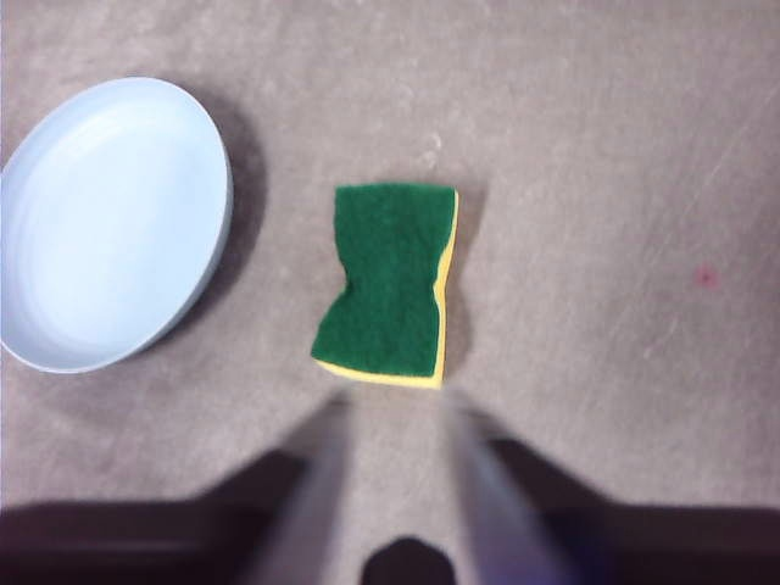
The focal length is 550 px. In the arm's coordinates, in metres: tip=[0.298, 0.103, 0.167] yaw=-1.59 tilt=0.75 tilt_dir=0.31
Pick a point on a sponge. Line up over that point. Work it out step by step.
Sponge: at (380, 334)
Going straight down, the gripper lands at: (484, 441)
Gap right in the picture ≈ -0.045 m
Gap up in the picture ≈ 0.049 m
Picture right, in the arm's axes = (cos(yaw), sin(yaw)) = (cos(-1.59), sin(-1.59)) = (-0.019, -1.000)
Picture up, in the arm's axes = (-sin(yaw), cos(yaw)) = (1.000, -0.019)
Move = gap right * picture right + gap up * picture up = -0.045 * (-0.019, -1.000) + 0.049 * (1.000, -0.019) = (0.050, 0.044) m
Target = tip + move = (0.298, 0.103) + (0.050, 0.044) = (0.348, 0.147) m
Distance to move = sqrt(0.050^2 + 0.044^2) = 0.067 m
Already lined up (within 0.02 m)? 0.067 >= 0.02, so no
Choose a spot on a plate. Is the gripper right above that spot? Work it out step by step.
Plate: at (117, 189)
Going straight down, the gripper lands at: (484, 441)
Gap right in the picture ≈ -0.249 m
Gap up in the picture ≈ 0.172 m
Picture right, in the arm's axes = (cos(yaw), sin(yaw)) = (cos(-1.59), sin(-1.59)) = (-0.019, -1.000)
Picture up, in the arm's axes = (-sin(yaw), cos(yaw)) = (1.000, -0.019)
Move = gap right * picture right + gap up * picture up = -0.249 * (-0.019, -1.000) + 0.172 * (1.000, -0.019) = (0.177, 0.246) m
Target = tip + move = (0.298, 0.103) + (0.177, 0.246) = (0.475, 0.349) m
Distance to move = sqrt(0.177^2 + 0.246^2) = 0.303 m
Lined up (within 0.02 m)? 0.303 >= 0.02, so no
